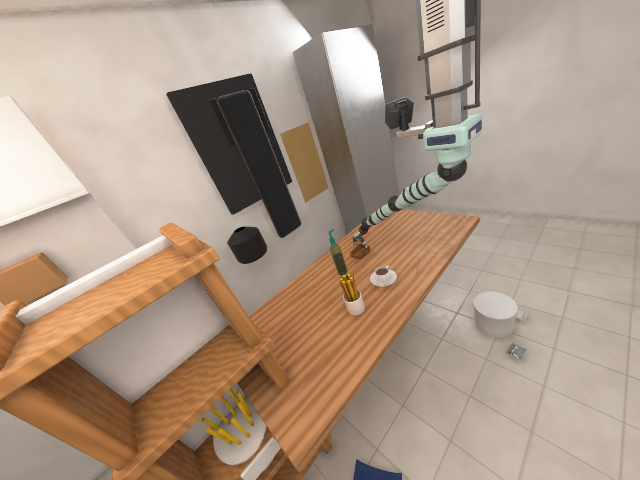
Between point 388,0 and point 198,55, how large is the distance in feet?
7.297

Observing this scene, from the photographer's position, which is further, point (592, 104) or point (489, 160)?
point (489, 160)

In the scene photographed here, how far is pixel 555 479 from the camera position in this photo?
1.150m

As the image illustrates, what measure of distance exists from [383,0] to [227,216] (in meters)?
2.909

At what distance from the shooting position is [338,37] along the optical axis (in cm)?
207.1

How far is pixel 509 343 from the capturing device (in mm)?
1717

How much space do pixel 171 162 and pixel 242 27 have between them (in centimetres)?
124.4

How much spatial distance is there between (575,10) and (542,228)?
6.025ft

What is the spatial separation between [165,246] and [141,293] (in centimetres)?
29.8

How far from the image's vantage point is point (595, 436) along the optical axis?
1.225 m

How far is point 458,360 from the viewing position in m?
1.726

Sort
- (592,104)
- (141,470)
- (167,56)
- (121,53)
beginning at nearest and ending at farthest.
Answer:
(141,470) → (121,53) → (167,56) → (592,104)

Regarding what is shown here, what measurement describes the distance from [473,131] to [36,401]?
154.8 centimetres

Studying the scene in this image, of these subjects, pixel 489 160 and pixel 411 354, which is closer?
pixel 411 354

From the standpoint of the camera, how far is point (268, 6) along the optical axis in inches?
80.58

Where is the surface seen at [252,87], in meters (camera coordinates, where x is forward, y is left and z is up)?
(1.998, 0.560, 1.265)

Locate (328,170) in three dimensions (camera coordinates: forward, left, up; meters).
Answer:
(2.787, -0.098, 0.804)

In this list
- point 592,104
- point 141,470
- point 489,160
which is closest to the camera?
point 141,470

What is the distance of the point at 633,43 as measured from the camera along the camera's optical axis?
5.758ft

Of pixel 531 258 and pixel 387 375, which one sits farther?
pixel 531 258

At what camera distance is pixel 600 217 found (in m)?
2.381

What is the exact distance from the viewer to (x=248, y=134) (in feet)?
6.573

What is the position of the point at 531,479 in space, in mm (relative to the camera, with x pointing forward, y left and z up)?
(1172, -1030, -1166)
